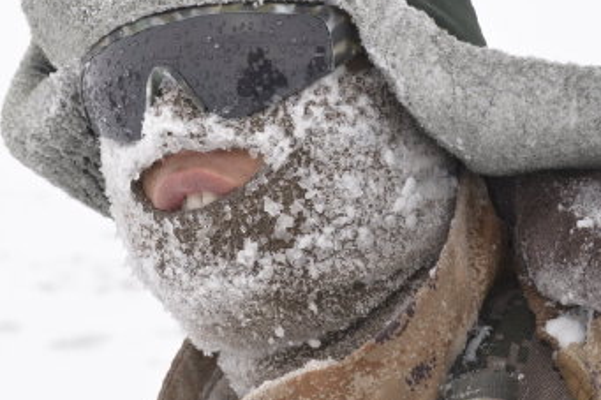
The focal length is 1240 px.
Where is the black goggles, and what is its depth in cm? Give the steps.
Location: (212, 60)
Edge pixels: (81, 88), (353, 32)
Size in pixels = √((353 − 81)² + (88 − 32)²) = 278 px
Real size ≈ 13.5 cm
Distance from the camera = focal length × real size / size in pixels = 1240 × 13.5 / 278 = 60.2 cm
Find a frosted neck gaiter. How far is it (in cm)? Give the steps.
Location: (288, 222)
Edge pixels: (140, 279), (453, 159)
Size in pixels = √((453 − 140)² + (279 − 159)²) = 335 px
Real size ≈ 16.2 cm
Distance from the camera = focal length × real size / size in pixels = 1240 × 16.2 / 335 = 60.0 cm
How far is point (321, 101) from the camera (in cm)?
60.3
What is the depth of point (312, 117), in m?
0.598
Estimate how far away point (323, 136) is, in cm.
59.5
